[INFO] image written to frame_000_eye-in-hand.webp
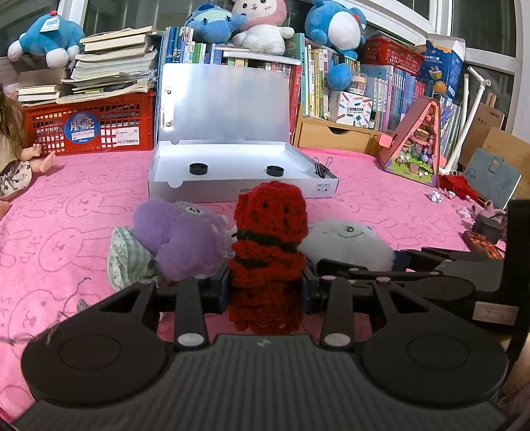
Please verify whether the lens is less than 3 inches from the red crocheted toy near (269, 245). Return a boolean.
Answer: false
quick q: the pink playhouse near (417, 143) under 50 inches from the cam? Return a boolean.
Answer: true
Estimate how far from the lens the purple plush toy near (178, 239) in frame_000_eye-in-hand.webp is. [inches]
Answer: ~6.8 inches
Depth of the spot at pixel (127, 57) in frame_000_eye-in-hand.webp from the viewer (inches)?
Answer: ~16.1 inches
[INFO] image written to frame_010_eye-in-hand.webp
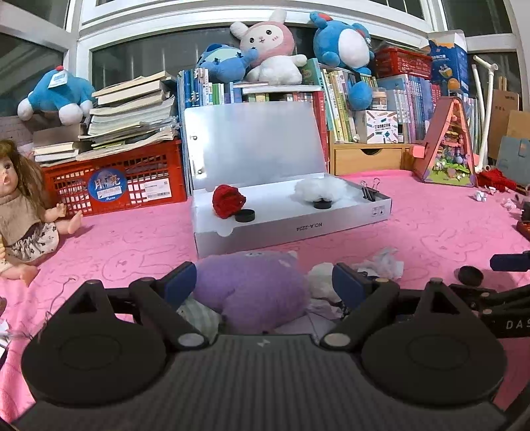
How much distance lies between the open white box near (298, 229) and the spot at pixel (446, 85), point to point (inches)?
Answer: ~33.2 inches
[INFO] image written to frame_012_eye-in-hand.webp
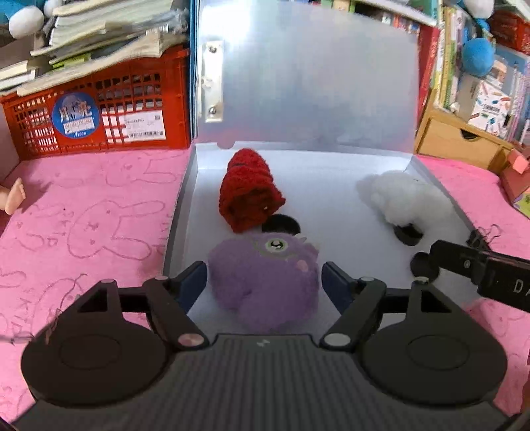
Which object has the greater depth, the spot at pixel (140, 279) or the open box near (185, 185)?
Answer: the open box near (185, 185)
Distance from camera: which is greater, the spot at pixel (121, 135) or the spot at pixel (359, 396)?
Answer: the spot at pixel (121, 135)
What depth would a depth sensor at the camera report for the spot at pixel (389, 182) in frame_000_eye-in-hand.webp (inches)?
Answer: ~22.0 inches
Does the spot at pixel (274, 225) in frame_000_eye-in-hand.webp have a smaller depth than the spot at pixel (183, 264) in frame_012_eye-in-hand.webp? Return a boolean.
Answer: true
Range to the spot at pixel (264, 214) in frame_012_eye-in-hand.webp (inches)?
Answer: ~8.4 inches
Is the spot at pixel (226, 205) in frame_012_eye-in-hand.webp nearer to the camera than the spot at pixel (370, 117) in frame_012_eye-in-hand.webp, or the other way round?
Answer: the spot at pixel (226, 205) in frame_012_eye-in-hand.webp
